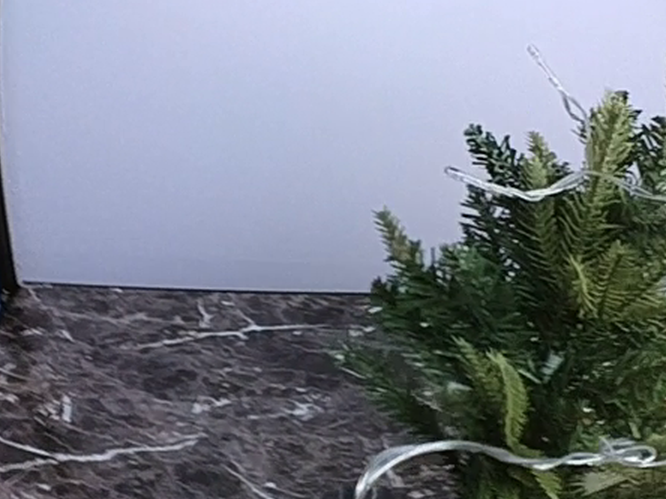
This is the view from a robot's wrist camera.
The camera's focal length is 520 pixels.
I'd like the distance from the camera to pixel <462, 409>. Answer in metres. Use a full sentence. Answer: Pixel <462, 409> appears at a camera distance of 0.237 metres.
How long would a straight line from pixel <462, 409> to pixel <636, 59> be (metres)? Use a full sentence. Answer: The distance from pixel <462, 409> to pixel <636, 59> is 0.783 metres.
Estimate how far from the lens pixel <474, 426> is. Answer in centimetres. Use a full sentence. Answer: Pixel <474, 426> sits 23.6 centimetres from the camera.
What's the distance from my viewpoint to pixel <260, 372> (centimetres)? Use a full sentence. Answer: Along the camera's viewing axis, pixel <260, 372> is 60.8 centimetres out.
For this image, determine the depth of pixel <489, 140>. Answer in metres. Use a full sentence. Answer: The z-distance from the camera to pixel <489, 140> is 0.226 metres.
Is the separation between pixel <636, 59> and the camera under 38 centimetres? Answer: Nope.
